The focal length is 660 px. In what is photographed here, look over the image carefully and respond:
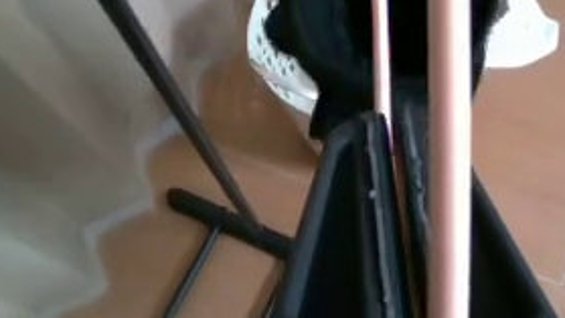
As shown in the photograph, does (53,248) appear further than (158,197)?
No

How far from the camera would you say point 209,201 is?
128.9 centimetres

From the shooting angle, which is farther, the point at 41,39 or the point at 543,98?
the point at 543,98

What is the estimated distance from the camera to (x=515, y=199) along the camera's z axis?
1216 millimetres

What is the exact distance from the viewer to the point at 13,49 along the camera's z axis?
885mm

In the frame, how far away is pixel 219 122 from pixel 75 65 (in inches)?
14.24

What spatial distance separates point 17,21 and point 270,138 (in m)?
0.559

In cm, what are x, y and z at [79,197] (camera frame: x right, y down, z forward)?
(-35.0, 6.7, 118.6)

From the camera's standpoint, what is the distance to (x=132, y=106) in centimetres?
128.2

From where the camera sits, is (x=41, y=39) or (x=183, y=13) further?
(x=183, y=13)

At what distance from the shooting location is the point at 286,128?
1.356 metres

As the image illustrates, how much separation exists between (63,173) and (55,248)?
12.4 centimetres

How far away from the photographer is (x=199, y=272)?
1255mm

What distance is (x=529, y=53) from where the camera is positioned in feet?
3.195

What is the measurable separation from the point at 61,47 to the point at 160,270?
456 millimetres

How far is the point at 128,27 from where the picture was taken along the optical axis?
632 millimetres

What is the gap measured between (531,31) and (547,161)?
0.353 m

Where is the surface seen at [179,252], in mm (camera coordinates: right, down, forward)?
(-194, 178, 1282)

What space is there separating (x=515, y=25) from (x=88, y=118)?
69.2 centimetres

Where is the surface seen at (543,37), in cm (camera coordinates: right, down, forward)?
(39.7, -18.5, 97.3)

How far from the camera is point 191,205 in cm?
128.7
